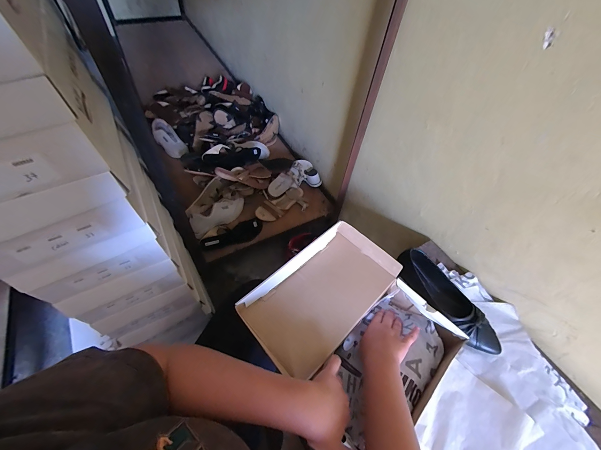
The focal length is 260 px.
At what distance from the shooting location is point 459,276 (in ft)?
2.12

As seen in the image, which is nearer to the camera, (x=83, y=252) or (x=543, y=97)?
(x=83, y=252)

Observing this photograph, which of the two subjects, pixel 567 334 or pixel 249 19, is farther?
pixel 249 19

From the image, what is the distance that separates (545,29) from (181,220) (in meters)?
0.80

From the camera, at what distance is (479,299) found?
619 mm

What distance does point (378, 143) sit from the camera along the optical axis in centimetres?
78.6

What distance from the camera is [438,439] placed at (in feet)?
1.48

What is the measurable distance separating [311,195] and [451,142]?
0.63 m

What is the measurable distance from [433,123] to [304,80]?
2.006 feet

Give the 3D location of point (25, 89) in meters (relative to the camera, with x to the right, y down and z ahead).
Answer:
(-0.203, -0.100, 0.193)

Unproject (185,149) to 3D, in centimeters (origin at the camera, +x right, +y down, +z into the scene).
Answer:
(-55.3, -36.5, 125.6)

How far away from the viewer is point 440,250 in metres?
0.70

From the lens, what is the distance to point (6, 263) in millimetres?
280

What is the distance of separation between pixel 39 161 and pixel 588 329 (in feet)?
2.76

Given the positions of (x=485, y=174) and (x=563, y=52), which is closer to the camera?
(x=563, y=52)

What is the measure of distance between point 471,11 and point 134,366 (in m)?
0.76

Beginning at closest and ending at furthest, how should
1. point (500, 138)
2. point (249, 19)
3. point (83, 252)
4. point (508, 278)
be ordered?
point (83, 252)
point (500, 138)
point (508, 278)
point (249, 19)

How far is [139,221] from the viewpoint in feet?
1.10

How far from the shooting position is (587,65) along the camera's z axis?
379 mm

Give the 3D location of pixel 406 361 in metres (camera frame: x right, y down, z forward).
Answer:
(0.192, 0.247, 0.474)

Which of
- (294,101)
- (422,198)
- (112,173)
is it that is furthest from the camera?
(294,101)

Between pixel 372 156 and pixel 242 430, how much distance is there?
2.521ft

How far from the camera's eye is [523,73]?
44.2 centimetres
